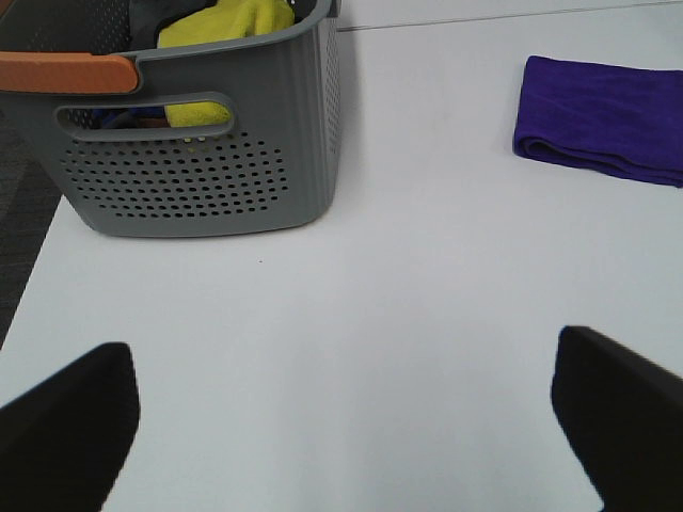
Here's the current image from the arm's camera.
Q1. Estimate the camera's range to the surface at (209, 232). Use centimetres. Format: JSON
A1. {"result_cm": 45.8}

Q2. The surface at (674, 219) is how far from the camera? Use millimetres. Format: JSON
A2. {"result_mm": 459}

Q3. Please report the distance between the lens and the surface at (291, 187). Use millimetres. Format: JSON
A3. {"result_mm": 424}

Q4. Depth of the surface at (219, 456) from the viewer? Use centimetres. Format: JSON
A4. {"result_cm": 34.7}

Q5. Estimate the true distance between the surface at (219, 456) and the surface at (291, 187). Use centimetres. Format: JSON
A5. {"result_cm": 20.2}

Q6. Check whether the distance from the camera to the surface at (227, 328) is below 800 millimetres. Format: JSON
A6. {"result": true}

